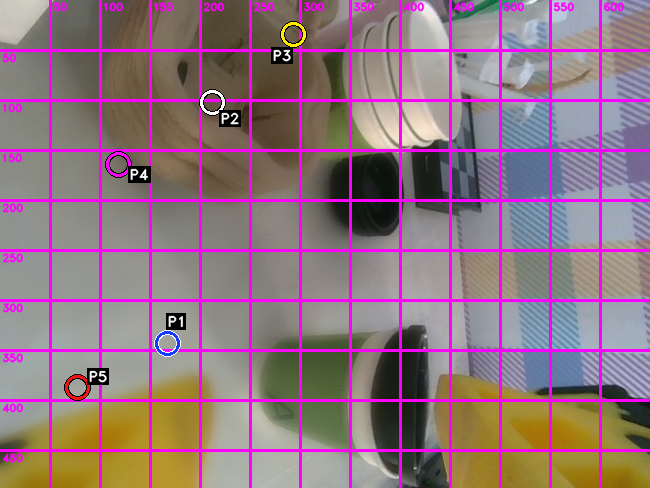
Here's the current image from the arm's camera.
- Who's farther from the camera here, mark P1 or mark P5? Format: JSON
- {"answer": "mark P1"}
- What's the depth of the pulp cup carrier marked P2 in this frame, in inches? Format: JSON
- {"answer_in": 9.2}
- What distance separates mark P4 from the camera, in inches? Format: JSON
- {"answer_in": 9.0}
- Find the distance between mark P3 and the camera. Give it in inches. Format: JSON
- {"answer_in": 9.3}
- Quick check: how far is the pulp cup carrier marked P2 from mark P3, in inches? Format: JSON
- {"answer_in": 2.5}
